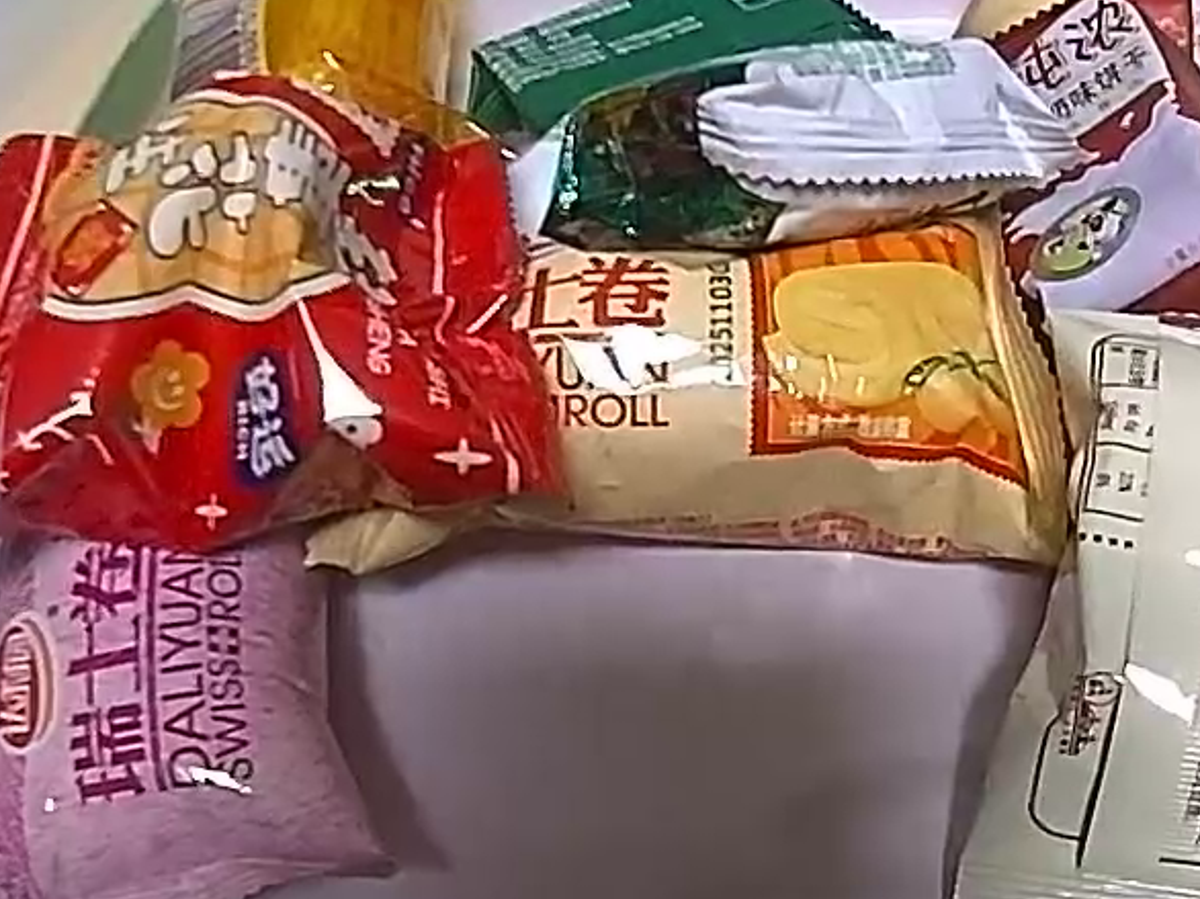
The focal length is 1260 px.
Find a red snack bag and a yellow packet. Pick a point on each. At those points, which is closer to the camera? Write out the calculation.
Red snack bag: at (234, 322), depth ≈ 13.2 cm
Yellow packet: at (803, 396), depth ≈ 16.6 cm
Comparison: 13.2 < 16.6
Closer to the camera: red snack bag
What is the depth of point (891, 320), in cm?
17.0
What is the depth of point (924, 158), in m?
0.163
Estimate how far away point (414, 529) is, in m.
0.162
